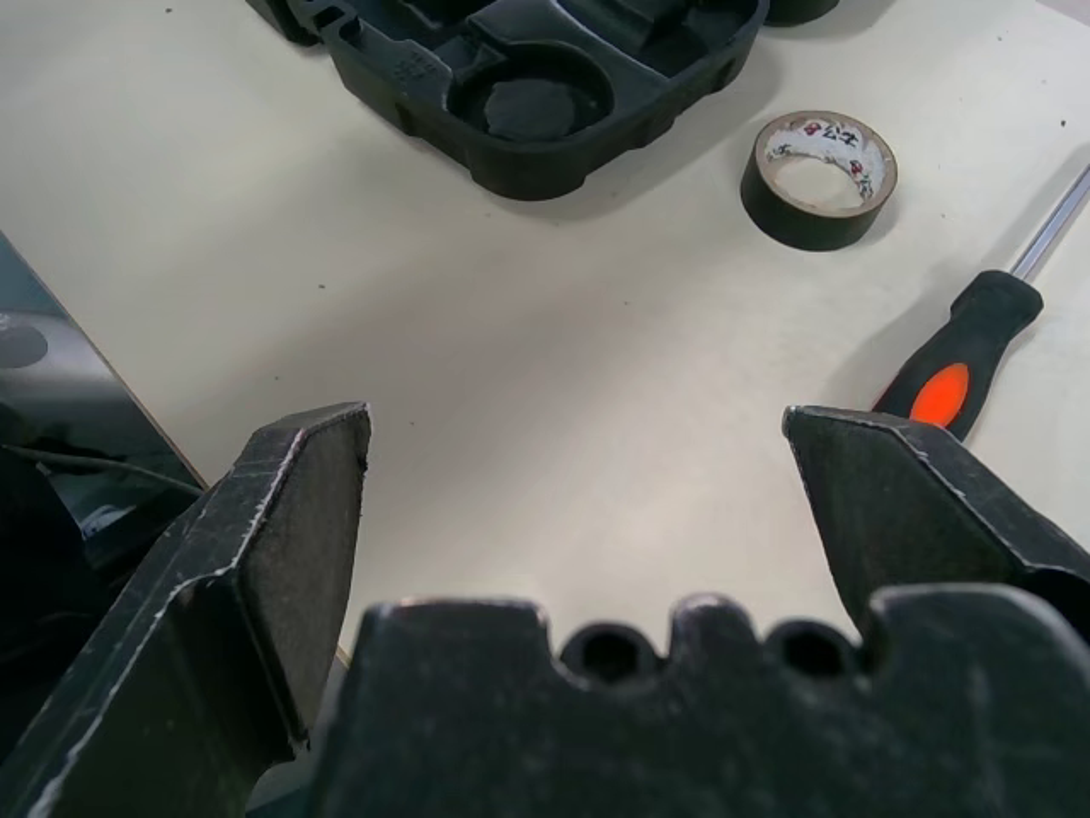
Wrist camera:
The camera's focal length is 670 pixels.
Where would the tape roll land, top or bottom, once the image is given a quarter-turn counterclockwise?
top
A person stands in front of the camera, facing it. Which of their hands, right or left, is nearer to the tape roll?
left
